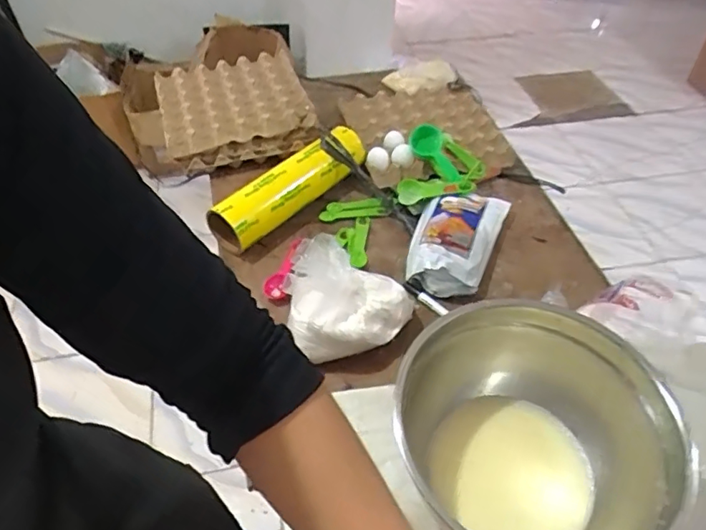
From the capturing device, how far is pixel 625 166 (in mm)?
2138

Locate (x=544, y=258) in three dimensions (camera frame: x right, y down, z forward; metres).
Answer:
(0.334, -0.011, 0.963)

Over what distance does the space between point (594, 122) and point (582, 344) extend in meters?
2.12

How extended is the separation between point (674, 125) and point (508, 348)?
231.8cm

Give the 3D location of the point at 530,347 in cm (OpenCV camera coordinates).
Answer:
(19.0, 8.9, 59.1)

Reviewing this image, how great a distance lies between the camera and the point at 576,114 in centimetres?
252.8

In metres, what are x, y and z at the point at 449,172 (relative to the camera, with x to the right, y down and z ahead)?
(0.178, -0.170, 1.019)

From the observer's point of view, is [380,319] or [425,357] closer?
[425,357]

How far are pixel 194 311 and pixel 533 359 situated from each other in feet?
1.34

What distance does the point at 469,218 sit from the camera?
91.9cm

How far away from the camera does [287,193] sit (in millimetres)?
951

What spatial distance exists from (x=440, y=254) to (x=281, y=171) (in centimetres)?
30.2

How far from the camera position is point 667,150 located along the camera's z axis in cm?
222.2

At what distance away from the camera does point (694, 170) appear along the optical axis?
217.4 centimetres

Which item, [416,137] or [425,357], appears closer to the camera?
[425,357]

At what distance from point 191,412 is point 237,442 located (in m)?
0.03

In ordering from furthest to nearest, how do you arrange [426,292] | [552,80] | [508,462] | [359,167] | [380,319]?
[552,80], [359,167], [426,292], [380,319], [508,462]

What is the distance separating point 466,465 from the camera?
23.32 inches

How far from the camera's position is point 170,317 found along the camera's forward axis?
0.990 feet

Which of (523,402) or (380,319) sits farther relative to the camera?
(380,319)

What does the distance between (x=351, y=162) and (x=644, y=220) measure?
135.3 cm

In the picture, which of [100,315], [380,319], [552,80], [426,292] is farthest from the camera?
[552,80]

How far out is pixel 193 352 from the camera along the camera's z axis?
1.011ft
